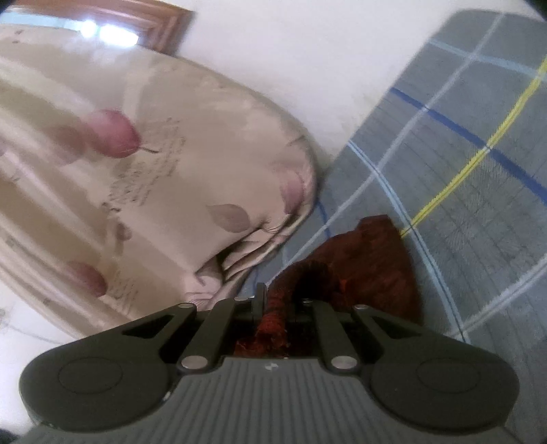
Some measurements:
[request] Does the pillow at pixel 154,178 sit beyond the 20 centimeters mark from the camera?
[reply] yes
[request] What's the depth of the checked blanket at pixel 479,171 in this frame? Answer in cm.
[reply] Close to 14.4 centimeters.
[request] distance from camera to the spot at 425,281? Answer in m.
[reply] 0.161 meters, roughly.
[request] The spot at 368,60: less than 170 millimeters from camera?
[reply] no
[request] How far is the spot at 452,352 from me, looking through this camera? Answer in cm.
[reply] 5.1 centimeters.
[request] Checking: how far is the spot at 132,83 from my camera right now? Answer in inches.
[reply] Roughly 12.5 inches.
